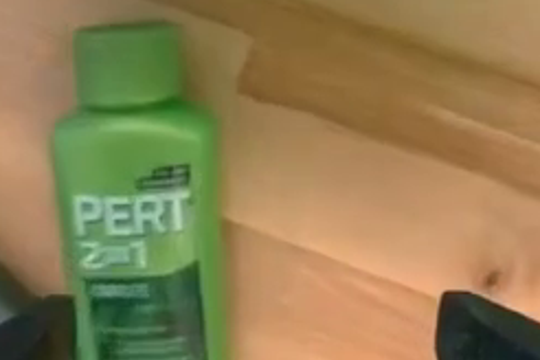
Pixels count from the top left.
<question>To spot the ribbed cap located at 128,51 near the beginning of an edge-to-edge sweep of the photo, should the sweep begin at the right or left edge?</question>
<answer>left</answer>
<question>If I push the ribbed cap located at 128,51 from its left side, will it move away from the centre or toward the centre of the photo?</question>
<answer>toward the centre</answer>
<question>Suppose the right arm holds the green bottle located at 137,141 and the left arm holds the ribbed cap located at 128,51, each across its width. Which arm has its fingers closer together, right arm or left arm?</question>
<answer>left arm</answer>
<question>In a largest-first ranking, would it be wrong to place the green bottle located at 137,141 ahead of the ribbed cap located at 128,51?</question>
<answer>no</answer>
